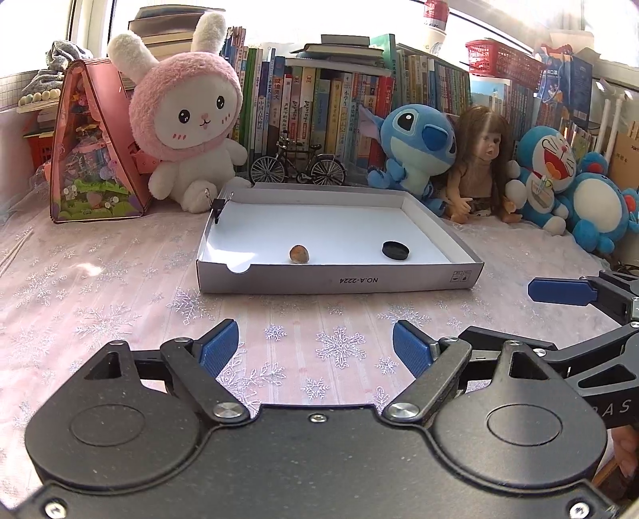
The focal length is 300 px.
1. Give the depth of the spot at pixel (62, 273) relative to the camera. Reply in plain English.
Measured from the camera, the spot at pixel (62, 273) is 9.6 in away.
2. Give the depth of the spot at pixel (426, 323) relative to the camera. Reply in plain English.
Measured from the camera, the spot at pixel (426, 323) is 10.3 in away.
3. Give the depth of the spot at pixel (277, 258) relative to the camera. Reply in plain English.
Measured from the camera, the spot at pixel (277, 258) is 12.7 in away.
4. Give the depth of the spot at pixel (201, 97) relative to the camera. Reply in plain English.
Measured from the camera, the spot at pixel (201, 97) is 12.5 in away.
